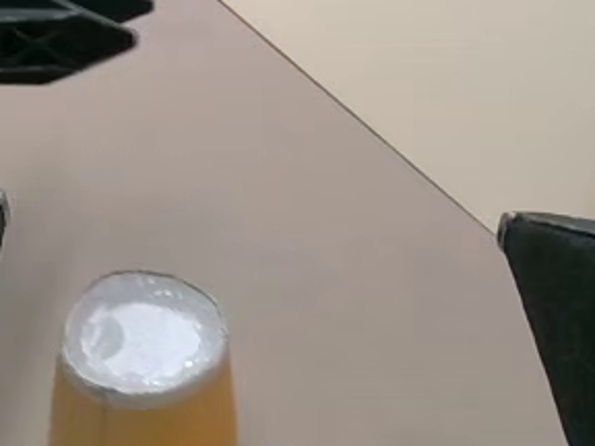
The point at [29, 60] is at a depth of 25 centimetres.
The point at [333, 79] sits 58 centimetres from the camera.
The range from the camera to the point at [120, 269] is 39 centimetres.
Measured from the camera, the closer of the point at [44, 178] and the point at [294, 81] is the point at [44, 178].
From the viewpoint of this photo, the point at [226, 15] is 65 centimetres away.
